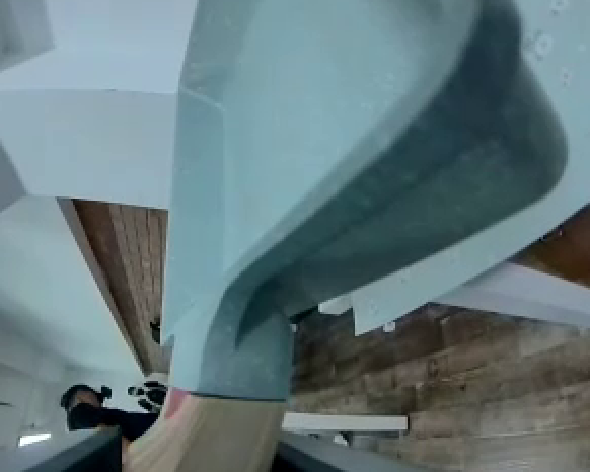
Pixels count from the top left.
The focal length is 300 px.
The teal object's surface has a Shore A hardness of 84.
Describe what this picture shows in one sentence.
A large, smooth teal object with a pale wood-like part at its lower end fills a close-up view, with a wood-look floor, pale walls and a person in dark clothing behind it.
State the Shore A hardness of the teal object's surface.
84 Shore A
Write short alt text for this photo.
Close-up of a teal object with a pale wood-like end in a room with a wood-look floor.
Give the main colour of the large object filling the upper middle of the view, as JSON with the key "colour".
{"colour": "teal"}
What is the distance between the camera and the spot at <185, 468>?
Estimated at 63 millimeters.
